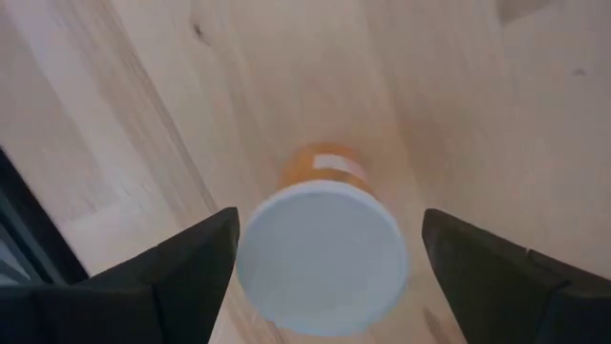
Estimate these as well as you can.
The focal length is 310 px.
Which has the larger distance to the camera, the point at <227, 73> or the point at <497, 299>? The point at <227, 73> is deeper.
how far away is the point at <466, 133> from the camera in this shot
In mm, please. It's about 122 millimetres away.
What distance separates the point at <388, 148> from the camera? In mm, please. Around 127 millimetres.
From this vantage point, how far off is the point at <177, 99>? In mm, please. That's 134 millimetres.
distance from camera to the point at <557, 156>? In mm, please. 120 millimetres or so.
Does the point at <309, 150> lie beyond 70 millimetres of the camera? yep
